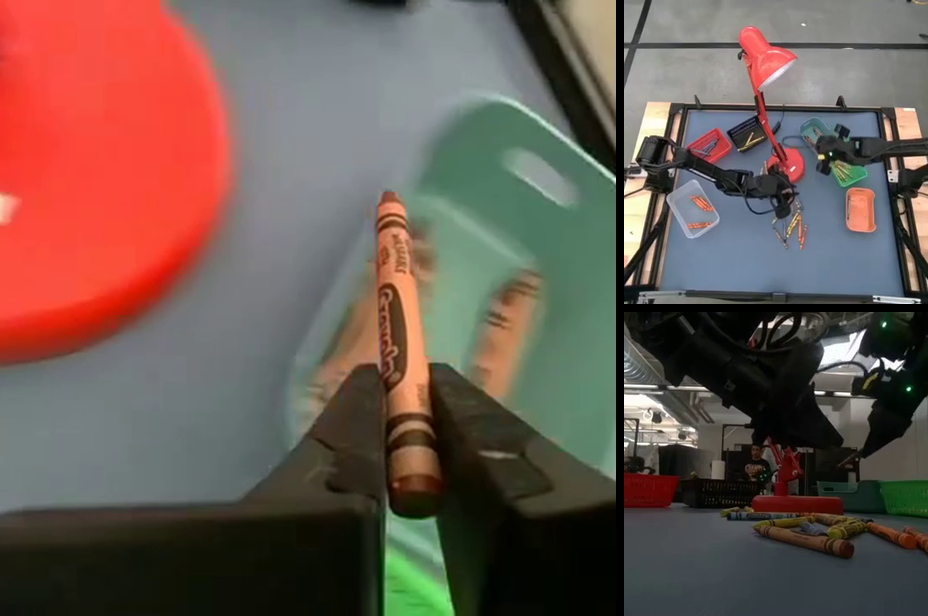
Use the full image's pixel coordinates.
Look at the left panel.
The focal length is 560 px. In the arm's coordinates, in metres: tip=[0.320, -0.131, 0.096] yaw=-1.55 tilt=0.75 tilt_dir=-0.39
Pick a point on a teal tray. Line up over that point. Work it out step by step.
Teal tray: pixel (575, 293)
Going straight down, the gripper lands at: (281, 440)
Gap right in the image: about 0.123 m
Gap up in the image: about 0.065 m
Image right, in the arm's axes = (cos(yaw), sin(yaw)) = (cos(-1.55), sin(-1.55)) = (0.021, -1.000)
Image up, in the arm's axes = (-sin(yaw), cos(yaw)) = (1.000, 0.021)
Move = gap right * image right + gap up * image up = 0.123 * (0.021, -1.000) + 0.065 * (1.000, 0.021) = (0.068, -0.122) m
Target = tip + move = (0.320, -0.131) + (0.068, -0.122) = (0.388, -0.253) m
Distance to move = sqrt(0.068^2 + (-0.122)^2) = 0.140 m
Already lined up (within 0.02 m)? 0.140 >= 0.02, so no
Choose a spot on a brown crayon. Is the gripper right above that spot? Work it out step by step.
Brown crayon: pixel (392, 308)
Going straight down, the gripper lands at: (281, 440)
Gap right in the image: about -0.003 m
Gap up in the image: about 0.019 m
Image right, in the arm's axes = (cos(yaw), sin(yaw)) = (cos(-1.55), sin(-1.55)) = (0.021, -1.000)
Image up, in the arm's axes = (-sin(yaw), cos(yaw)) = (1.000, 0.021)
Move = gap right * image right + gap up * image up = -0.003 * (0.021, -1.000) + 0.019 * (1.000, 0.021) = (0.019, 0.003) m
Target = tip + move = (0.320, -0.131) + (0.019, 0.003) = (0.339, -0.128) m
Distance to move = sqrt(0.019^2 + 0.003^2) = 0.019 m
Lined up (within 0.02 m)? 0.019 < 0.02, so yes
